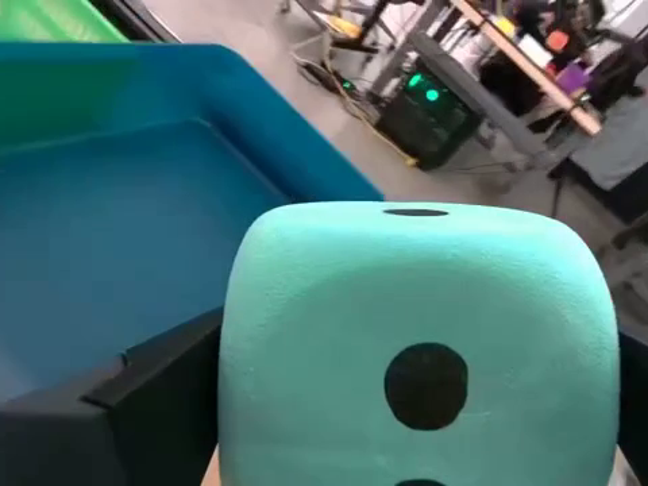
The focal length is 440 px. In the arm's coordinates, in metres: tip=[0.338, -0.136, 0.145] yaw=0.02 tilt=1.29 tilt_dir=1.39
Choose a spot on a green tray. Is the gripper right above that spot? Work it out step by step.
Green tray: at (22, 20)
Spot straight below the gripper: (416, 319)
Offset right in the picture ≈ -0.215 m
Offset up in the picture ≈ 0.257 m
Picture right, in the arm's axes = (cos(yaw), sin(yaw)) = (cos(0.02), sin(0.02)) = (1.000, 0.020)
Picture up, in the arm's axes = (-sin(yaw), cos(yaw)) = (-0.020, 1.000)
Move = offset right × picture right + offset up × picture up = -0.215 × (1.000, 0.020) + 0.257 × (-0.020, 1.000) = (-0.220, 0.253) m
New position = tip + move = (0.338, -0.136) + (-0.220, 0.253) = (0.118, 0.117) m
Length of the move = √((-0.220)² + 0.253²) = 0.335 m
Lined up (within 0.02 m)? 0.335 ≥ 0.02, so no
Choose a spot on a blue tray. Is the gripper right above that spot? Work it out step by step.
Blue tray: at (89, 203)
Spot straight below the gripper: (416, 319)
Offset right in the picture ≈ -0.113 m
Offset up in the picture ≈ 0.143 m
Picture right, in the arm's axes = (cos(yaw), sin(yaw)) = (cos(0.02), sin(0.02)) = (1.000, 0.020)
Picture up, in the arm's axes = (-sin(yaw), cos(yaw)) = (-0.020, 1.000)
Move = offset right × picture right + offset up × picture up = -0.113 × (1.000, 0.020) + 0.143 × (-0.020, 1.000) = (-0.116, 0.141) m
New position = tip + move = (0.338, -0.136) + (-0.116, 0.141) = (0.222, 0.005) m
Length of the move = √((-0.116)² + 0.141²) = 0.183 m
Lined up (within 0.02 m)? 0.183 ≥ 0.02, so no
